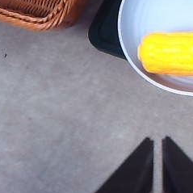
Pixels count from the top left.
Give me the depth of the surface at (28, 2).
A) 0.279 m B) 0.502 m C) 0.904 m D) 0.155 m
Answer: B)
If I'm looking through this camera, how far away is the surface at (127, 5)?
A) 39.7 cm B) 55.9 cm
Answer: A)
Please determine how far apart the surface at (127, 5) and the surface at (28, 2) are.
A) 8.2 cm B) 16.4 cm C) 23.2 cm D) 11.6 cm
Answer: B)
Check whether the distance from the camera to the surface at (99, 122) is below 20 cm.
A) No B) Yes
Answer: A)
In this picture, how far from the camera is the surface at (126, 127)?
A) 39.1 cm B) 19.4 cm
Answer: A)
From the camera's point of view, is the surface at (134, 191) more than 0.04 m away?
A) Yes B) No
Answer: A)
